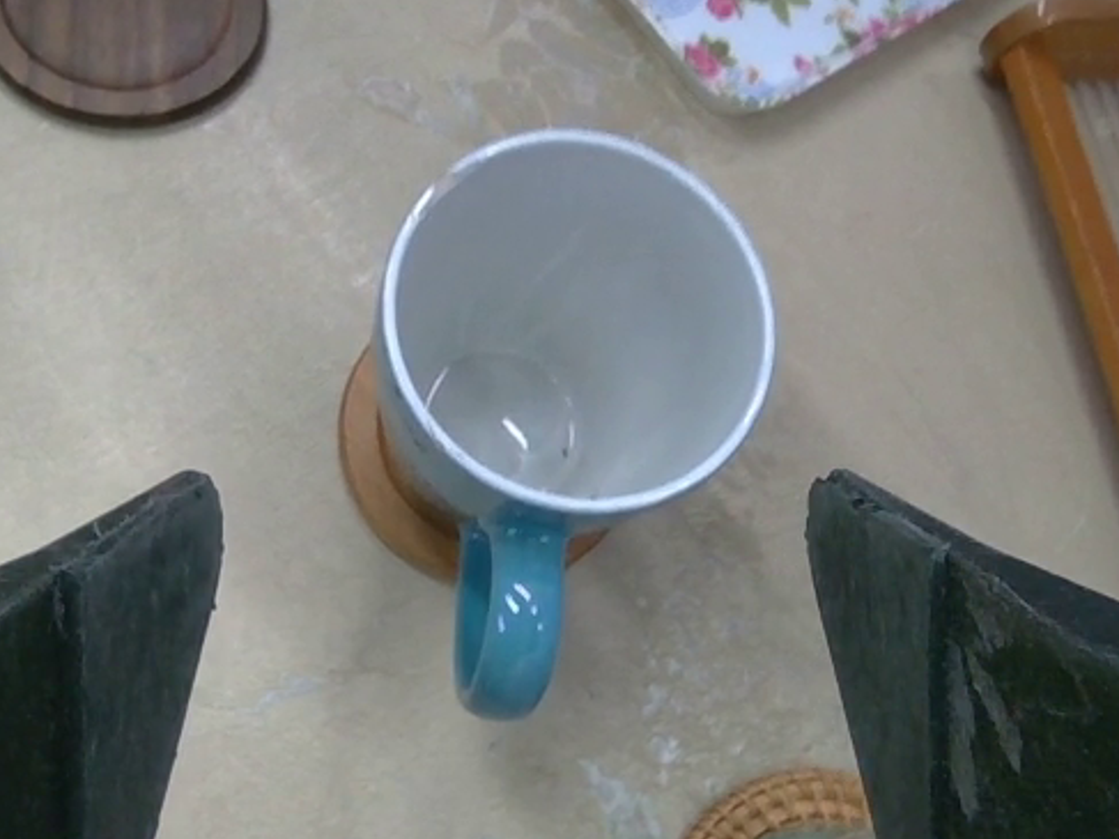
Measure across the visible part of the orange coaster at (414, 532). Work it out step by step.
Physical span ~ 6.0 cm
Edge pixels: (345, 394), (439, 581)
Apparent span = sqrt((439 - 345)**2 + (581 - 394)**2) = 209 px
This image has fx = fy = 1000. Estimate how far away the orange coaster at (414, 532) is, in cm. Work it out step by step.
Depth = focal length * physical span / apparent span = 1000 * 6.0 / 209 = 28.7 cm
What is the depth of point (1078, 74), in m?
0.394
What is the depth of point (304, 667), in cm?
27.2
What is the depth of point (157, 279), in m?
0.296
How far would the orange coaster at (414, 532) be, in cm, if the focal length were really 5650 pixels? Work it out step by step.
Depth = focal length * physical span / apparent span = 5650 * 6.0 / 209 = 162.2 cm
